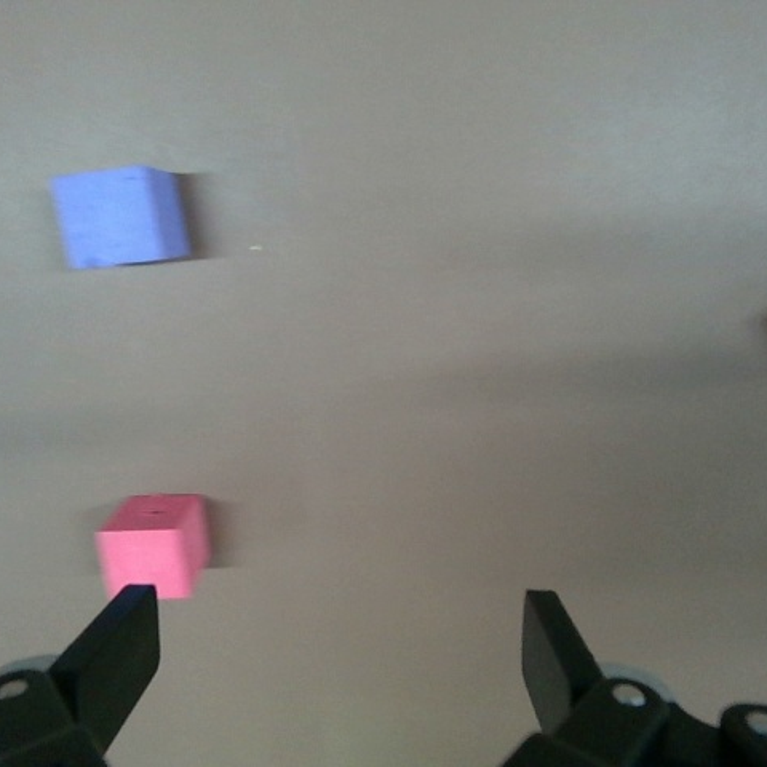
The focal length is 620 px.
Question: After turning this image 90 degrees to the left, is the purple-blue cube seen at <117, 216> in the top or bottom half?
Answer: Bottom.

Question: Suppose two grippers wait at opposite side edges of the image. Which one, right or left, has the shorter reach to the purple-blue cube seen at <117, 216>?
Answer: Left.

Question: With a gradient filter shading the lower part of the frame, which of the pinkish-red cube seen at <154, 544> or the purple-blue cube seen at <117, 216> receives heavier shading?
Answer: The pinkish-red cube.

